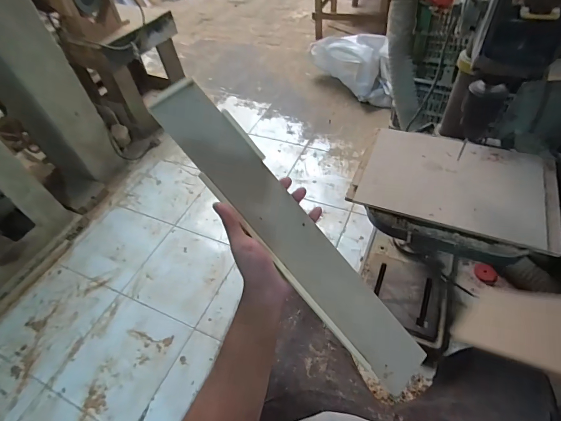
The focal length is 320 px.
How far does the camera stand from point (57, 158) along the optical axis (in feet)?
4.93

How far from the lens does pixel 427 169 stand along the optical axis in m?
0.58

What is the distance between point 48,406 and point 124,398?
207mm

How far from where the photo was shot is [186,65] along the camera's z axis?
2042mm

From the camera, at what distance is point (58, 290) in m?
1.10

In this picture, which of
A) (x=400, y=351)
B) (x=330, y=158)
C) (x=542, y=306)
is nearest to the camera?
(x=542, y=306)

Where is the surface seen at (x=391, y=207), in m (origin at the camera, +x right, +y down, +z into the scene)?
(0.183, -0.006, 0.534)

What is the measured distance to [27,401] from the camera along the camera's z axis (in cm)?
88.4

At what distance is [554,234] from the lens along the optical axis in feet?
1.58

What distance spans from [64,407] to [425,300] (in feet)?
3.36

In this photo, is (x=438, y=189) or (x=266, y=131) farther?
(x=266, y=131)

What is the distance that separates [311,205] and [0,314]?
1100 millimetres

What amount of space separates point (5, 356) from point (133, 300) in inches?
15.14

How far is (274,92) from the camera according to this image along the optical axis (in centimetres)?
185.1

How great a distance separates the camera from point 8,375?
0.93 m

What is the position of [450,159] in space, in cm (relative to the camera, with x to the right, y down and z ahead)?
(30.6, -9.1, 58.3)

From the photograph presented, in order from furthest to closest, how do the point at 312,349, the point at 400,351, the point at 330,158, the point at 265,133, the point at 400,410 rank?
the point at 265,133 → the point at 330,158 → the point at 312,349 → the point at 400,410 → the point at 400,351

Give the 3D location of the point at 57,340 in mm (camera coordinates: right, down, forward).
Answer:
(-677, 394, 982)

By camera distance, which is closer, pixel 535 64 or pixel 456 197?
pixel 535 64

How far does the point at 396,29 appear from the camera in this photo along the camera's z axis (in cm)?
97.6

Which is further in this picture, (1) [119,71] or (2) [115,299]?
(1) [119,71]

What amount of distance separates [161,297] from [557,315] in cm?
100.4

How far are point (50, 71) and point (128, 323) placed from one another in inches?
35.28
